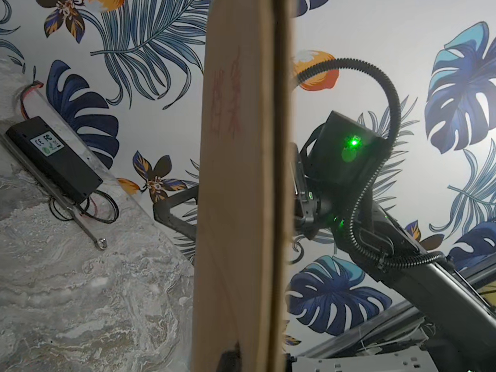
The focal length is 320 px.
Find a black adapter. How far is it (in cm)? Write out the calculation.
Location: (51, 155)
Opposite edges: (41, 171), (67, 145)
Size in pixels = √((67 - 41)² + (171 - 145)²) = 37 px
True size ≈ 6.1 cm
Depth = focal length · true size / size in pixels = 320 · 6.1 / 37 = 52.8 cm
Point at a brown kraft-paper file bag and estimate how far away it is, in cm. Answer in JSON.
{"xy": [262, 157], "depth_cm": 7.2}
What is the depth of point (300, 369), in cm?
48.7
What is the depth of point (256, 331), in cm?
7.4
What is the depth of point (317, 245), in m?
0.730
